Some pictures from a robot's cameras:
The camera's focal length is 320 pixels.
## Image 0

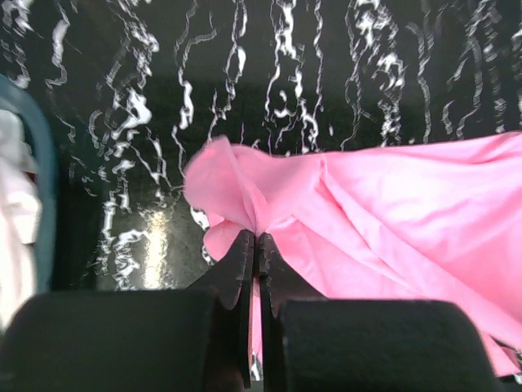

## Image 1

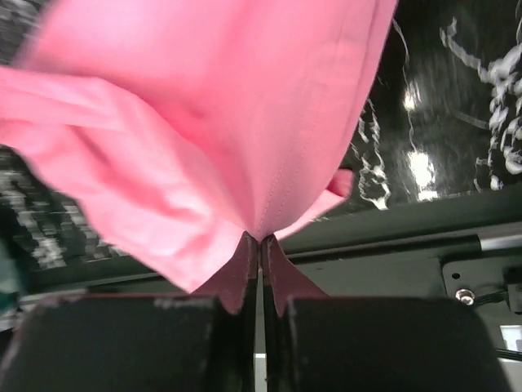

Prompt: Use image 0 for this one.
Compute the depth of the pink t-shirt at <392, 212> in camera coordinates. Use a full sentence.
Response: Relative to the camera, the pink t-shirt at <392, 212> sits at a depth of 374 mm.

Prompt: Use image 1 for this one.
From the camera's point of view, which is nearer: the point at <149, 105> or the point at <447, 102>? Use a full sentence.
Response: Comparing the point at <149, 105> with the point at <447, 102>, the nearer to the camera is the point at <447, 102>.

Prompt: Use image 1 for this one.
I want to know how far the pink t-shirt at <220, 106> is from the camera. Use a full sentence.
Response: The pink t-shirt at <220, 106> appears at a camera distance of 276 mm.

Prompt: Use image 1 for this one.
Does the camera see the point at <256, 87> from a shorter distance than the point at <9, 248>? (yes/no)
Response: Yes.

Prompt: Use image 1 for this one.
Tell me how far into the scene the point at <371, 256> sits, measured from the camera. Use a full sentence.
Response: The camera is separated from the point at <371, 256> by 297 mm.

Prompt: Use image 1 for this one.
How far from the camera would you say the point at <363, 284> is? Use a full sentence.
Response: The camera is separated from the point at <363, 284> by 310 mm.

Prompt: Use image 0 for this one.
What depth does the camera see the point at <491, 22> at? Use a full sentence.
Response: The distance from the camera to the point at <491, 22> is 406 mm.

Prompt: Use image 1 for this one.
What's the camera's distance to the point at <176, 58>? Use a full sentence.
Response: From the lens, the point at <176, 58> is about 275 mm away.

